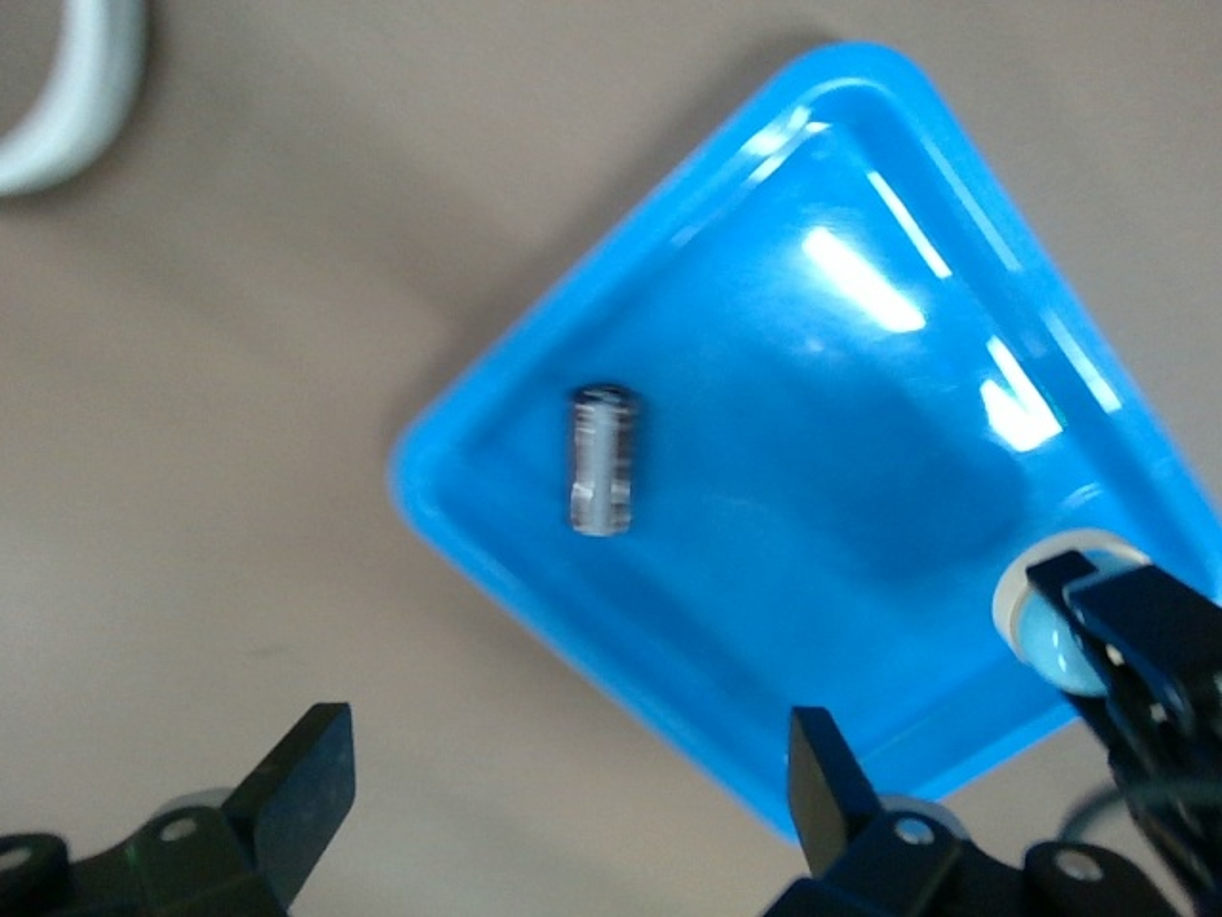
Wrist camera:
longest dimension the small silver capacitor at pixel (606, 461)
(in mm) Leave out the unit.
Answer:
65
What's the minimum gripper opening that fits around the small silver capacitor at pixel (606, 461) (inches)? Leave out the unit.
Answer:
1.1
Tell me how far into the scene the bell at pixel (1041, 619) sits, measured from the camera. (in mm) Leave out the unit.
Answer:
272
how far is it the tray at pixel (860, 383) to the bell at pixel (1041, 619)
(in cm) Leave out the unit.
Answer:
11.8
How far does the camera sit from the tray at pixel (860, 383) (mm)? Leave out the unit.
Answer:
323
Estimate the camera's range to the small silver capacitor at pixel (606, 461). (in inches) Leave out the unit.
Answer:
12.2
